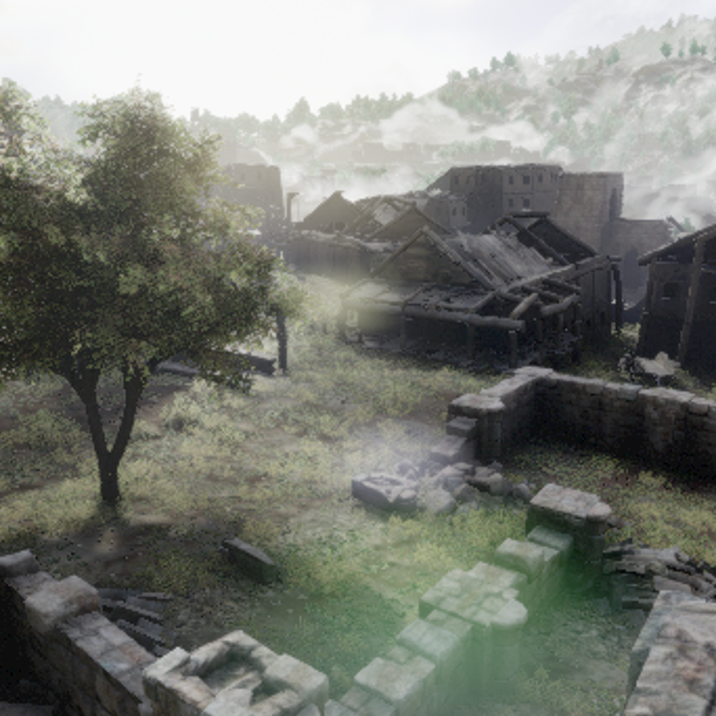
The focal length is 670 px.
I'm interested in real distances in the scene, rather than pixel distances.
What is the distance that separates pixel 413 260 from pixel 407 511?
22828 mm

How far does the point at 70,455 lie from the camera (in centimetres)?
1945

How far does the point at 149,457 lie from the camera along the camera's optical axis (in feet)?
63.4

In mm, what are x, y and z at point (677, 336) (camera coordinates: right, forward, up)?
(19553, 40845, 1309)

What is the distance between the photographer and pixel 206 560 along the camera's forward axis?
14208 millimetres

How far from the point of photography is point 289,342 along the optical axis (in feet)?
126

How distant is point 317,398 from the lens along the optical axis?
2566 centimetres

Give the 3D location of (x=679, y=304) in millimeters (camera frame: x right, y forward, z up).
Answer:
(18526, 38483, 3041)

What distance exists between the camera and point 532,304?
34.0 meters

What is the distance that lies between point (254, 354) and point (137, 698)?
21.8 m

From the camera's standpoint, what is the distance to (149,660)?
8.41 meters

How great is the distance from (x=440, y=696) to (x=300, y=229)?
5446cm

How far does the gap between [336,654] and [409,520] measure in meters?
5.35

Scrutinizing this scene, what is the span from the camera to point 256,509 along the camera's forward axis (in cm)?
1706

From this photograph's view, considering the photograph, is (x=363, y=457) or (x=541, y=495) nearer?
(x=541, y=495)

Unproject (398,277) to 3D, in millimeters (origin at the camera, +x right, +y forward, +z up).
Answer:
(2410, 39391, 4693)

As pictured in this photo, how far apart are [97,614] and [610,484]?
1649 cm

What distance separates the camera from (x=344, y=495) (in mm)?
18106

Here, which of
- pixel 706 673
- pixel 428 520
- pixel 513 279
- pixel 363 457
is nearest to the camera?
pixel 706 673

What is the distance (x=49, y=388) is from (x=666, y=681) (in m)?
23.4

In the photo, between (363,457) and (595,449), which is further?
(595,449)

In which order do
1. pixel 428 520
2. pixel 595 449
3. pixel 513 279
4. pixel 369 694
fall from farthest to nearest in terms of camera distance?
pixel 513 279 → pixel 595 449 → pixel 428 520 → pixel 369 694

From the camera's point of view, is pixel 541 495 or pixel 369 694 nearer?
pixel 369 694
